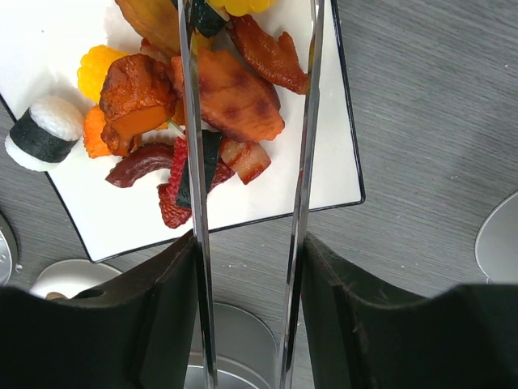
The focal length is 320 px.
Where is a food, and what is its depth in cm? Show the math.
Position in the image: (42, 138)
Edges: (21, 166), (68, 103)
Apparent span = sqrt((68 - 21)^2 + (166 - 103)^2) = 79 px
Real span: about 4.8 cm
Distance = focal length * real span / apparent span = 320 * 4.8 / 79 = 19.4 cm
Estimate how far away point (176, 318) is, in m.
0.10
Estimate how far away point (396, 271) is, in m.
0.28
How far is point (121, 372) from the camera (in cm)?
6.3
